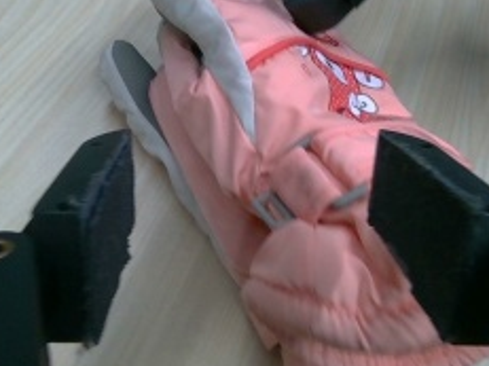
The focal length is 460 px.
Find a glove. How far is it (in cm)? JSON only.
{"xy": [295, 94], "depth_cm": 17.1}
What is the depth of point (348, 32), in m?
0.30
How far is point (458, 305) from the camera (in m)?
0.06
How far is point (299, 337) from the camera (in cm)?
15.4
